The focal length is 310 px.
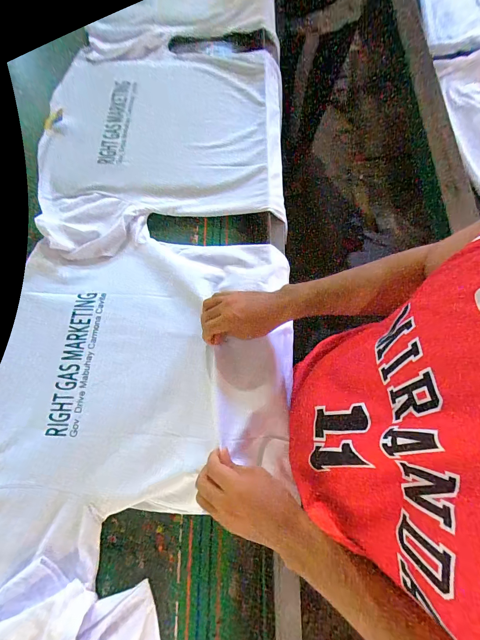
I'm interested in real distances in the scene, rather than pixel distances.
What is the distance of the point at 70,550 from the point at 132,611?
0.126 m

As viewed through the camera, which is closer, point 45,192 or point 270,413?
point 270,413

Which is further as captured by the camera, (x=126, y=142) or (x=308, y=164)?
(x=308, y=164)

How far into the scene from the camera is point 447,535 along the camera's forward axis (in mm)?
211

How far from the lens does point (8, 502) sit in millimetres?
469

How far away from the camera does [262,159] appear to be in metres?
0.664

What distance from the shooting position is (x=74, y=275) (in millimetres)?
592

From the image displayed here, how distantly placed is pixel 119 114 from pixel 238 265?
45.5cm

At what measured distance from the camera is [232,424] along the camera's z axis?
1.522 ft

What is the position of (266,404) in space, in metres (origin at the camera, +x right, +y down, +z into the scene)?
(0.041, 0.132, 0.485)

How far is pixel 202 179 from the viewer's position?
2.213 ft

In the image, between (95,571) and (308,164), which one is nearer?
(95,571)

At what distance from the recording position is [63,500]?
0.474 meters

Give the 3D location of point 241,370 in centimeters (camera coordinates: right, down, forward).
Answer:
(0.3, 8.3, 50.3)

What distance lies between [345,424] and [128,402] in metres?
0.334

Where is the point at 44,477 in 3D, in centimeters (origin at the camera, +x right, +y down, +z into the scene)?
(-30.1, 24.3, 47.6)

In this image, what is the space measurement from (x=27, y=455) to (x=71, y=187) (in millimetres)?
520

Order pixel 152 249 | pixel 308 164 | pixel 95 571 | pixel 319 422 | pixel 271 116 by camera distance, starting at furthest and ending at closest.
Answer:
1. pixel 308 164
2. pixel 271 116
3. pixel 152 249
4. pixel 95 571
5. pixel 319 422

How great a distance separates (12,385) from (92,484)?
0.224 metres

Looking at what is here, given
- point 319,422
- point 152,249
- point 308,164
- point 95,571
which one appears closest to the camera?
point 319,422

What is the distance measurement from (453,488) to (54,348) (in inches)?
22.59

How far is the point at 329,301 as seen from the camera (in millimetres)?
483

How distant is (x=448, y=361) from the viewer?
0.230 metres
